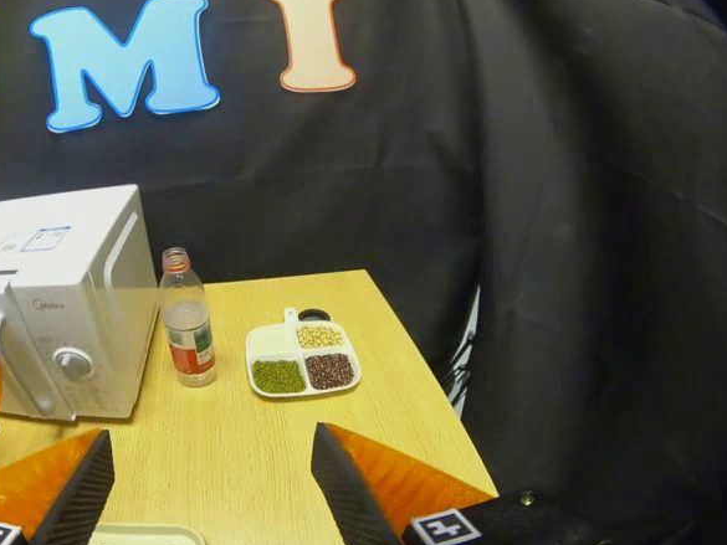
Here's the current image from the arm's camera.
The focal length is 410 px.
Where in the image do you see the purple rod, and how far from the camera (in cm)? I don't see the purple rod anywhere in the frame.
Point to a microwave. (31, 306)
